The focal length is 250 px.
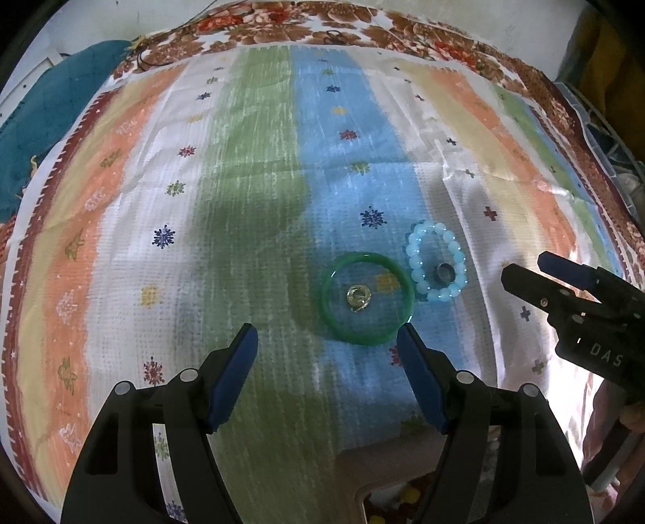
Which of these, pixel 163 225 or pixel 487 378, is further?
pixel 163 225

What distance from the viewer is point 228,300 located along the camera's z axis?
0.171 m

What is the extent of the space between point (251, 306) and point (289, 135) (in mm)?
189

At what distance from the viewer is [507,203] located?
0.788ft

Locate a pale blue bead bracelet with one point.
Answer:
(437, 262)

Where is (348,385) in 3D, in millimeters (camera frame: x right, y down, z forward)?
(15, 83, 158)

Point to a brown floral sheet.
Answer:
(281,28)

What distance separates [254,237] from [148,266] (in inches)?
3.85

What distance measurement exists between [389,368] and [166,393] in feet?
0.482

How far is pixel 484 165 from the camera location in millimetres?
261

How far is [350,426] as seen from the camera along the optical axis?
146 millimetres

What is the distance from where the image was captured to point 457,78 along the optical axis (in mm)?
400

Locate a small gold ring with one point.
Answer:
(358, 298)

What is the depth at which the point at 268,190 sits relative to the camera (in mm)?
215

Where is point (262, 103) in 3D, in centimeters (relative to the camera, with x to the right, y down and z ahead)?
(-8.4, -21.2, 26.6)

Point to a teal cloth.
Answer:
(48, 120)

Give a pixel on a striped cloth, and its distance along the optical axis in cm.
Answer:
(250, 193), 21.2 cm

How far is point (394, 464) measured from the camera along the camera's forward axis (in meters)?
0.133

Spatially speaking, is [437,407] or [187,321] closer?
[437,407]

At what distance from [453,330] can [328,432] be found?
12.5 cm

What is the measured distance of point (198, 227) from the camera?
192mm

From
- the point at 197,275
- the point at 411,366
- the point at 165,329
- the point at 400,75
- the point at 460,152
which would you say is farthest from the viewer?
the point at 400,75

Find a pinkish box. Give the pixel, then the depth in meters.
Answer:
(386, 472), 0.130 meters
